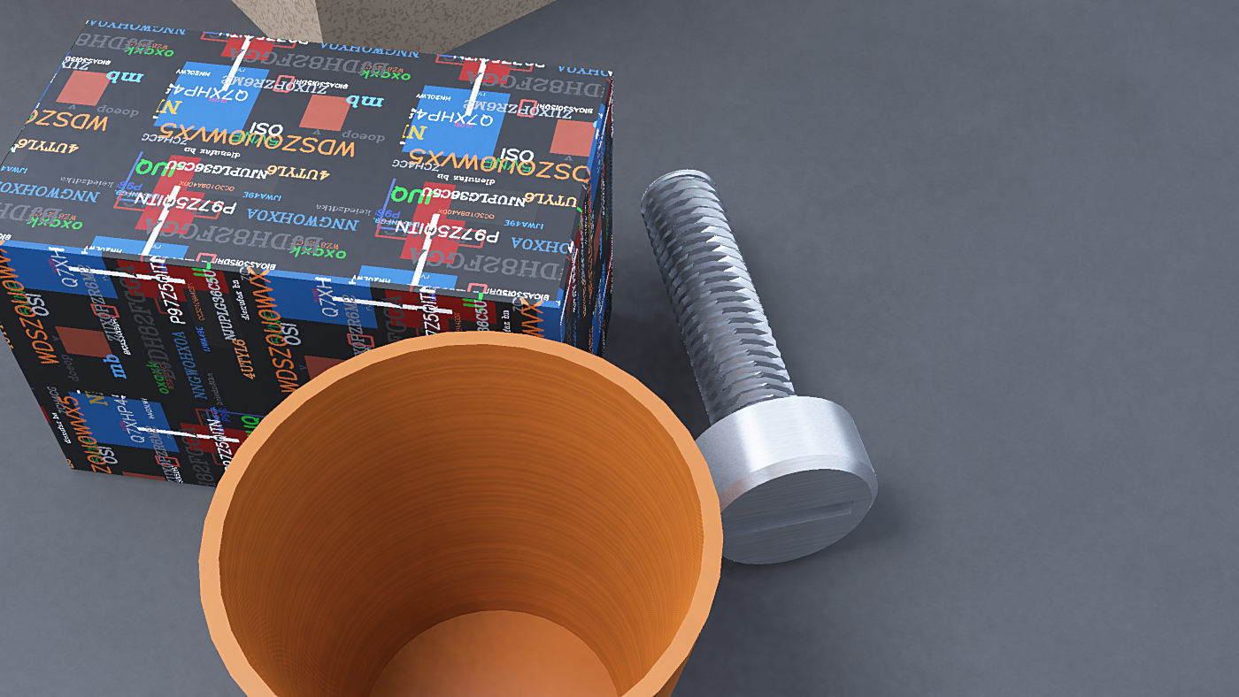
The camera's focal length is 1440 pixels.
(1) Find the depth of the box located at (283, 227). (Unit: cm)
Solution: 26.5
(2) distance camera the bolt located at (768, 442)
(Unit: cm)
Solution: 28.2
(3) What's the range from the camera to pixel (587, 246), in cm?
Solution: 28.5
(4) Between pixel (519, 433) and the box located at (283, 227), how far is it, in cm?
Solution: 5.8
